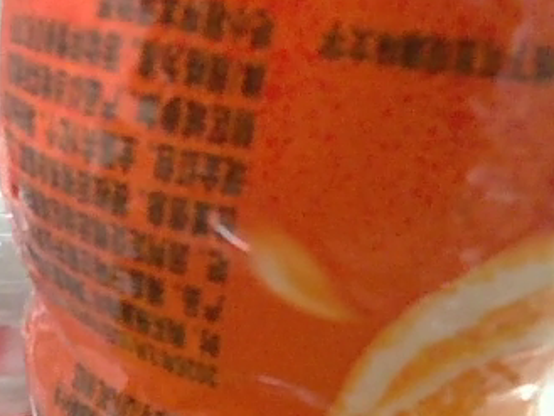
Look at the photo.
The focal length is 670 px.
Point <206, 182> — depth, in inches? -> about 1.8 inches
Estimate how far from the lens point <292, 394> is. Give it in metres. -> about 0.051 metres
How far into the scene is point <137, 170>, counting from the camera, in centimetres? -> about 4.8 centimetres
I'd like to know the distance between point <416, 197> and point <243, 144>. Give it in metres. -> about 0.013 metres
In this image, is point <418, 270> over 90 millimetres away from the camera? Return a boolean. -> false
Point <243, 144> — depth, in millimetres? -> about 46 millimetres
